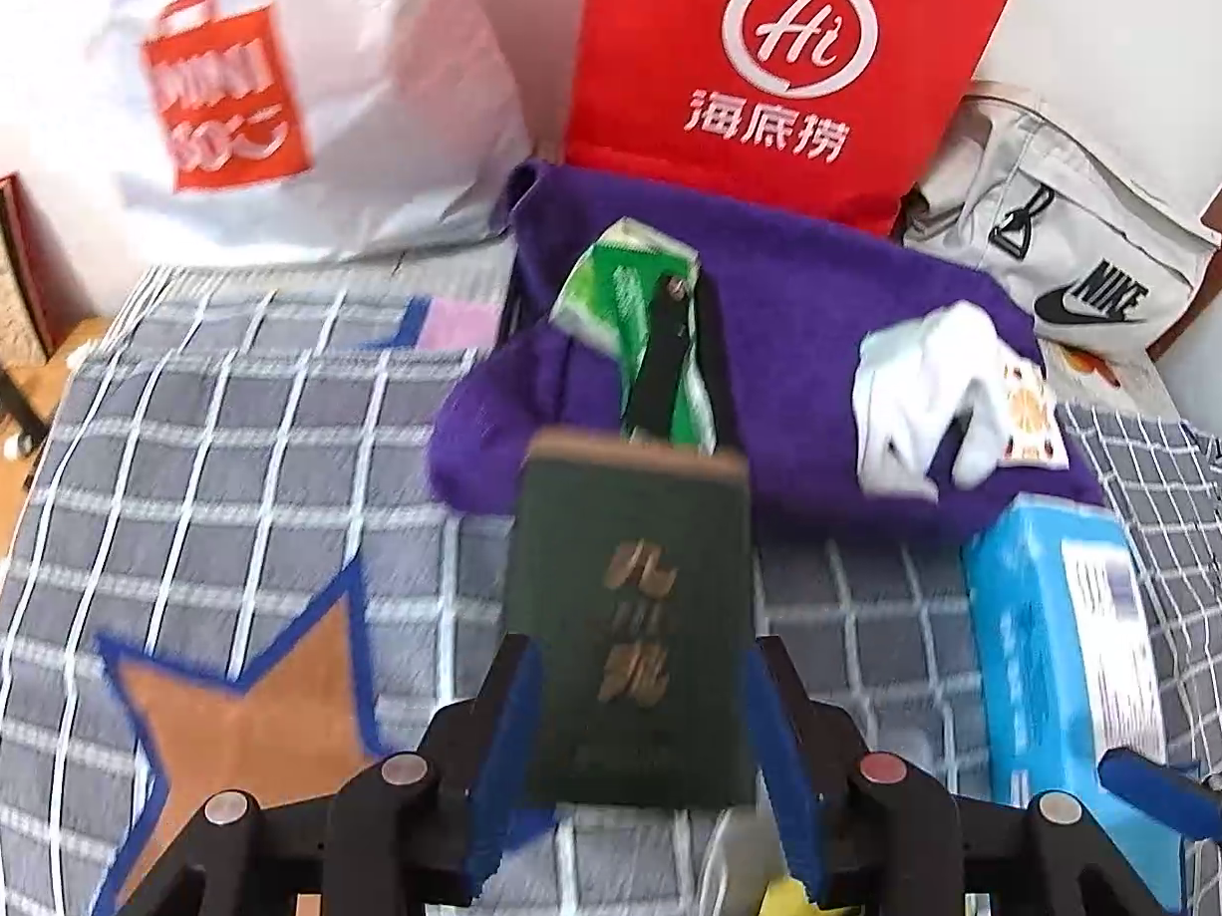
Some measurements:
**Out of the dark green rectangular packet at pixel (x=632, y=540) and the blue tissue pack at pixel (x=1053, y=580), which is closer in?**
dark green rectangular packet

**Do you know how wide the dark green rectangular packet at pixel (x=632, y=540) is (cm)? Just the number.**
7.5

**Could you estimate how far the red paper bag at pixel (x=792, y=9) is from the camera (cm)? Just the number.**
23.6

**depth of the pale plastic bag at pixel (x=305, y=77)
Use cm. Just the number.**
17.7

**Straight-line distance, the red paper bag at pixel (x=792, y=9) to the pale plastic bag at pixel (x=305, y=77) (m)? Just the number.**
0.237

